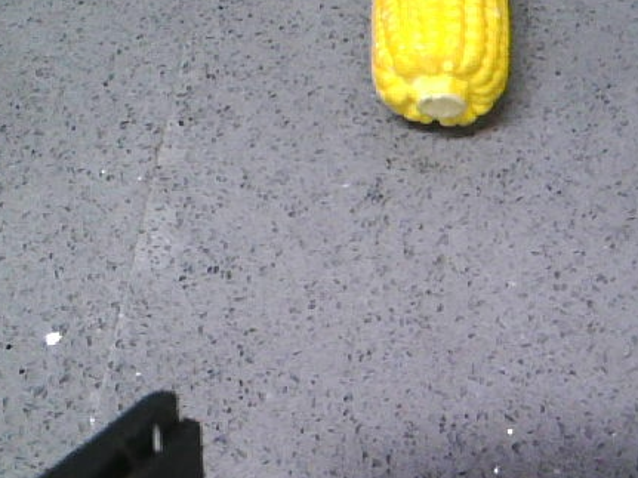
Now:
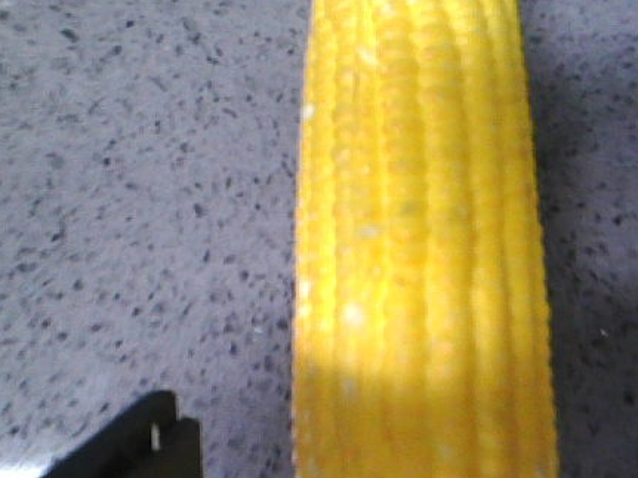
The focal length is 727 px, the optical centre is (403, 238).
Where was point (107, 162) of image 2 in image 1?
out of view
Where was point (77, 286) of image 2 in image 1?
[250, 14]
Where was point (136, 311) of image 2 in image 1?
[281, 25]
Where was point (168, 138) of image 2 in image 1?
out of view
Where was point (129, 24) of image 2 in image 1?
out of view
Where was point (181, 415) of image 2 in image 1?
on the gripper
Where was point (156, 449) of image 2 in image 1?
on the gripper
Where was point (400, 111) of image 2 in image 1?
out of view
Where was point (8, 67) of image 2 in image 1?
out of view
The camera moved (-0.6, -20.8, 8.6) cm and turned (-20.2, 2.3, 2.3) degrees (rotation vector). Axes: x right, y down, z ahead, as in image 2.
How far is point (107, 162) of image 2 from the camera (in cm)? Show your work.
In image 1: out of view, so can't triangulate
Depth ≈ 17.9 cm
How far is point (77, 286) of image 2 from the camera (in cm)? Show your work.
In image 1: (250, 14)
Lens distortion: small
With the camera's turn undone = (250, 14) rotated by (20.2, -2.3, -2.3) degrees = (168, -312)
Parallax in y = -312 - 286 = -598 px
Pixels from centre = -312 - 238 = -550 px
Depth = (focal length × move down - pixels from centre × move ahead) / parallax = (727 × (-20.8) - (-550) × 8.6) / (-598) = (-15121.6 - (-4730)) / (-598) = -10391.6 / (-598) = 17.4 cm
